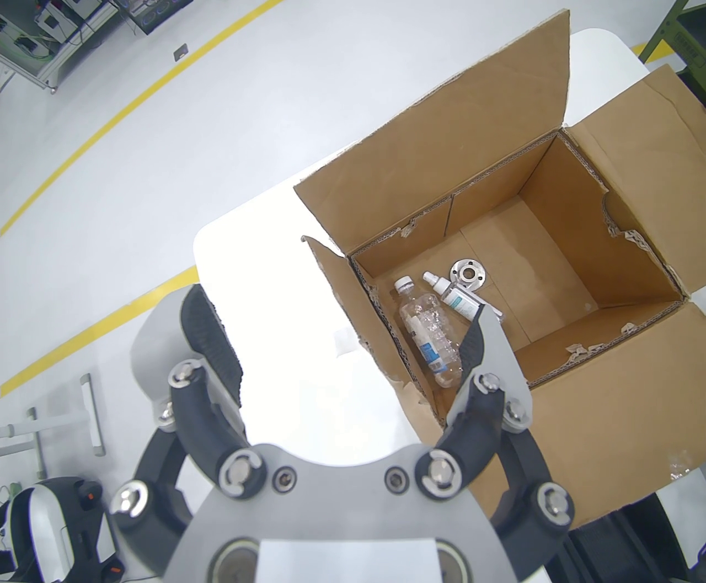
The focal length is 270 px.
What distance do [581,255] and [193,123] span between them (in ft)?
6.44

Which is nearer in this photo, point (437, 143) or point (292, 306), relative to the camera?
point (437, 143)

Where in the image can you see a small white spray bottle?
(459, 295)

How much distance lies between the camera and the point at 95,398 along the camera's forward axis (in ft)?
4.76

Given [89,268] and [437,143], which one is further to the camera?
[89,268]

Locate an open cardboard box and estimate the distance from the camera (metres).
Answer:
(584,220), 0.336 metres

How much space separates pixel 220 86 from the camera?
1.51 m

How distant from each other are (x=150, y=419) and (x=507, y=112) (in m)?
1.81

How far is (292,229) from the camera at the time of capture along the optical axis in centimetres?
55.7

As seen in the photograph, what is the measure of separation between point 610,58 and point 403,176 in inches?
21.85

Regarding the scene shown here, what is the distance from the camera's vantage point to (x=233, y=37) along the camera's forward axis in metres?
1.55

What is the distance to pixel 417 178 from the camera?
294mm

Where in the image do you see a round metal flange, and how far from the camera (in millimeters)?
(468,272), 449 millimeters

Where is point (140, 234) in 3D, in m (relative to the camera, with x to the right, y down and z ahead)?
(-1.216, -0.358, 1.517)

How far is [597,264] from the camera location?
354 mm

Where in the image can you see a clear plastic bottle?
[430, 333]

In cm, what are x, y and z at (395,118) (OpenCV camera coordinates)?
(4.6, -16.1, 23.6)

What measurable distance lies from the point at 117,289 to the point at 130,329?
28.0 cm

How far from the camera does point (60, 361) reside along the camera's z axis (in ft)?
5.17

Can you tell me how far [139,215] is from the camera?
5.056 feet

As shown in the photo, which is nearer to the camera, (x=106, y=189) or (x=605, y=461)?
(x=605, y=461)
